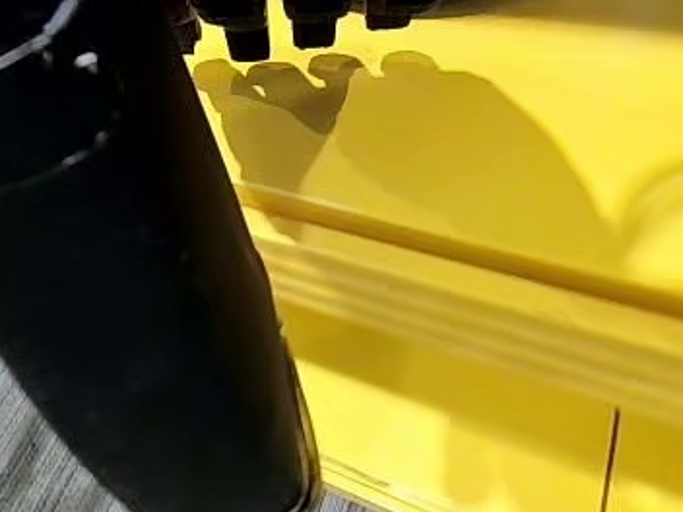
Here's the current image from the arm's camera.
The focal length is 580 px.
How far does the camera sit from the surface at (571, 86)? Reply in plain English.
198 mm from the camera.
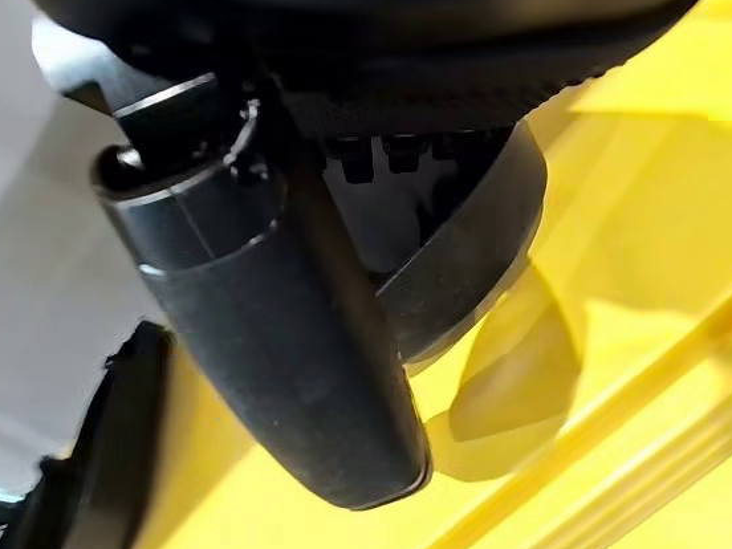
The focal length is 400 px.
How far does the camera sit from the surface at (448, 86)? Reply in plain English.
62 mm from the camera.
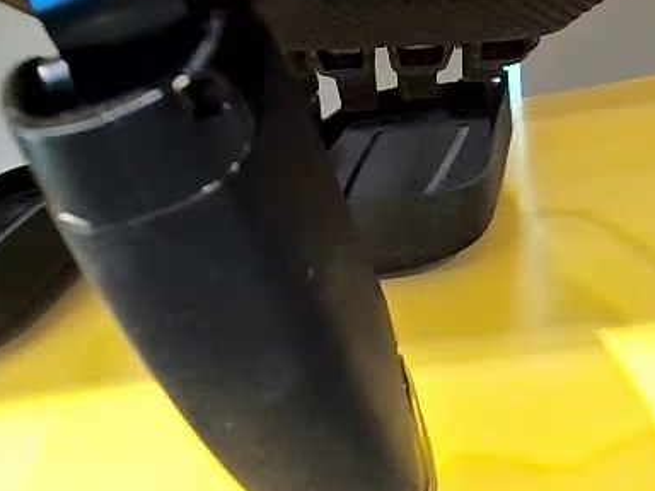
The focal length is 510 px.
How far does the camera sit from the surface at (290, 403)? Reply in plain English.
77 mm from the camera.
